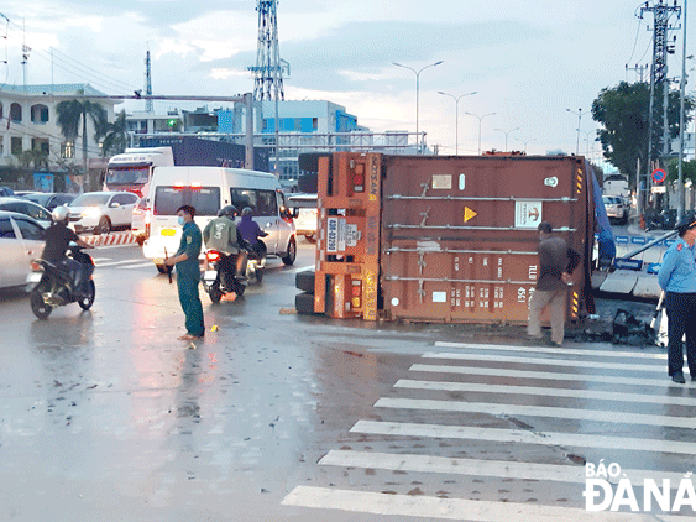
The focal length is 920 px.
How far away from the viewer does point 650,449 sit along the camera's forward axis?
716cm

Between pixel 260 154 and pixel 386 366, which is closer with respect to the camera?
pixel 386 366

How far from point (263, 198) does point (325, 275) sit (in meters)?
8.78

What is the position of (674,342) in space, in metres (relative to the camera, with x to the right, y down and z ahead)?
(3.51, 0.87, 9.80)

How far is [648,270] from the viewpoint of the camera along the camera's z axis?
20471mm

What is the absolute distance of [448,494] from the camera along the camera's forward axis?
236 inches

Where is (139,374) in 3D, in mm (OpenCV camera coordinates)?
(-2283, 1236, 10043)

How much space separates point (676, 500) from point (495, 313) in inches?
327

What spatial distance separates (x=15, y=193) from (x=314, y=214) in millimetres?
14350

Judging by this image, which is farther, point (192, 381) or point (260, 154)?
point (260, 154)

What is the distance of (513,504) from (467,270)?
8.49 m

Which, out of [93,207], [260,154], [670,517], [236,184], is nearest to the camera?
[670,517]

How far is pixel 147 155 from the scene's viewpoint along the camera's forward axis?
4123cm

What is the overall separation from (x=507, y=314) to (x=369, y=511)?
28.9 feet

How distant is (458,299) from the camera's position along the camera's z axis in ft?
46.9

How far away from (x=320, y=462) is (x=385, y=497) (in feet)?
3.06

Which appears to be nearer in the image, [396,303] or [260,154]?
[396,303]

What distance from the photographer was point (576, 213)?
13.7 meters

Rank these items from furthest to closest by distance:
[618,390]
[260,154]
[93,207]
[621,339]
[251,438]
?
[260,154] > [93,207] > [621,339] > [618,390] > [251,438]

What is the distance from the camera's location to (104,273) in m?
21.5

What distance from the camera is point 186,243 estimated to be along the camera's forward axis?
12.0m

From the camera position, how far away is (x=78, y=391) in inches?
360

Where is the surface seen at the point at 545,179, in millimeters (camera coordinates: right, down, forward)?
(2974, -1217, 13740)
